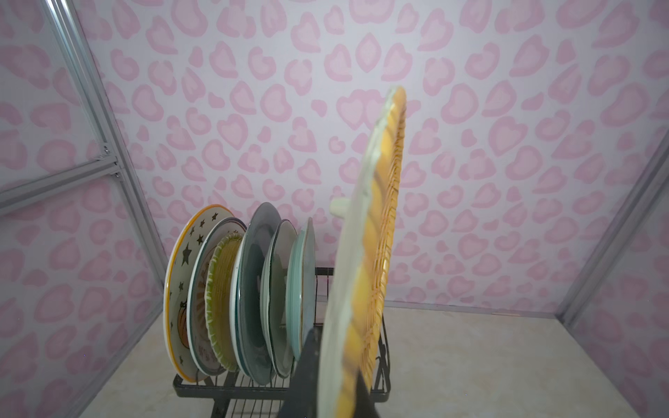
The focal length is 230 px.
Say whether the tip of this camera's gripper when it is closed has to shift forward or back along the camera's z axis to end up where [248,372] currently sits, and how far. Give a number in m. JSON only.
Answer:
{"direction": "forward", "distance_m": 0.150}

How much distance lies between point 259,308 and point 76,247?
0.546 metres

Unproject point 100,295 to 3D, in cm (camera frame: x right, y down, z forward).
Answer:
(-55.5, 20.0, 57.5)

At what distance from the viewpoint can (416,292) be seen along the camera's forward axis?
27.39 inches

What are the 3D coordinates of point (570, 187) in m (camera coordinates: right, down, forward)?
(0.553, -0.045, 0.525)

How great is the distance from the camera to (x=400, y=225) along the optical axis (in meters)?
0.612

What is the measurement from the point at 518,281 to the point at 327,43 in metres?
0.751

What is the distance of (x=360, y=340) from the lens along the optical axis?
2.54 inches

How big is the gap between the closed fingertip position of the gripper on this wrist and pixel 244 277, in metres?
0.171

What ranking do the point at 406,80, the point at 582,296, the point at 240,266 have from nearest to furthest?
the point at 240,266 → the point at 406,80 → the point at 582,296

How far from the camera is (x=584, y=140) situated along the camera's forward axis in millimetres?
483

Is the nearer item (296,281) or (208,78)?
(296,281)

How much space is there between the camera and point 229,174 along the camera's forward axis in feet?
1.963

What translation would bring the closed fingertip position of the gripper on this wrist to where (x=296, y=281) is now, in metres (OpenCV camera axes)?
(-0.031, 0.025, 0.167)

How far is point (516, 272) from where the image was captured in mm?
633

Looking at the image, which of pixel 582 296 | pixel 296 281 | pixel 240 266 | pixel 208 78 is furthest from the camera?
pixel 582 296

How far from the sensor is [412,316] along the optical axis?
652 mm

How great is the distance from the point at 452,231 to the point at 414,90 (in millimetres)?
341

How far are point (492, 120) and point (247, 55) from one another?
1.734 feet

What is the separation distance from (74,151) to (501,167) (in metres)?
0.942

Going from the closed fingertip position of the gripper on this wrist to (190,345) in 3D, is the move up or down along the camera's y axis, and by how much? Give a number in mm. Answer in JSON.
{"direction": "down", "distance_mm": 85}

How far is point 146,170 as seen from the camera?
2.007ft

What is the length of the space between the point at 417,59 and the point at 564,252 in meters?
0.587

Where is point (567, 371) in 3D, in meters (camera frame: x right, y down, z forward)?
(0.548, 0.344, 0.528)

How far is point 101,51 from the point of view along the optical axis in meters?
0.500

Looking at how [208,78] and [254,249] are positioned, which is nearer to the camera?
[254,249]

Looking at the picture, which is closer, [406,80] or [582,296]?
[406,80]
